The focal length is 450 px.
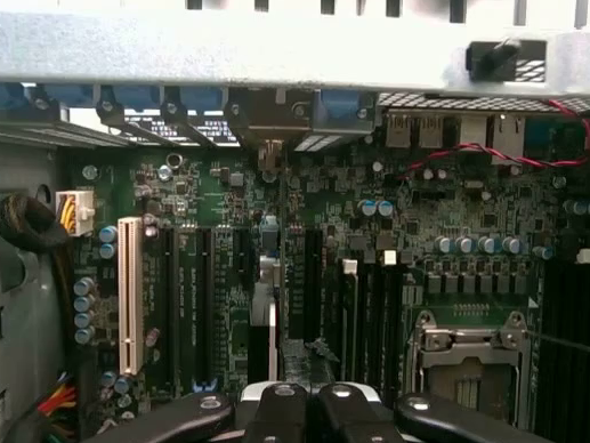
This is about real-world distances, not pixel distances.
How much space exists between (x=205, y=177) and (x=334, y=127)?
4.83 inches

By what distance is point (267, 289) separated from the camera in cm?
20.3

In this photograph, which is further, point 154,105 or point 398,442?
point 154,105

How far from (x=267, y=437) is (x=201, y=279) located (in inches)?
6.93

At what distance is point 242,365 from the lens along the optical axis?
10.31 inches

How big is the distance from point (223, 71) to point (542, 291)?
249 millimetres

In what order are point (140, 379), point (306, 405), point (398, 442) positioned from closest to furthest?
1. point (398, 442)
2. point (306, 405)
3. point (140, 379)

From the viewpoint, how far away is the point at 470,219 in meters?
0.264

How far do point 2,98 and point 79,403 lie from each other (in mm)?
171

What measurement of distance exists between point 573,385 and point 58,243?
30.3 centimetres

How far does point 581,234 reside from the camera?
0.269 m

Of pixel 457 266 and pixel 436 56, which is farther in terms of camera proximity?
pixel 457 266

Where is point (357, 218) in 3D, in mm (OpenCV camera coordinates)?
(36, -2, 259)

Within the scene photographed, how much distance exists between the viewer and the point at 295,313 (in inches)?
10.27

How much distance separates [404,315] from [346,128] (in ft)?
0.503

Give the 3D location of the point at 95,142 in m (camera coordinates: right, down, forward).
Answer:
(-0.097, -0.039, 0.215)

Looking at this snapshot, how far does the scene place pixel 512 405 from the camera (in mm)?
275

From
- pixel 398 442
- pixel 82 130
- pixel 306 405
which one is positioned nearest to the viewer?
pixel 398 442

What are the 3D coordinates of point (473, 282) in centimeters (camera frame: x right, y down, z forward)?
(10.3, 3.5, 26.2)

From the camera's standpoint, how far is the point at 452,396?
10.65 inches

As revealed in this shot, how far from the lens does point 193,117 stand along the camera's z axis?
146mm

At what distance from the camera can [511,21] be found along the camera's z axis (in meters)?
0.277
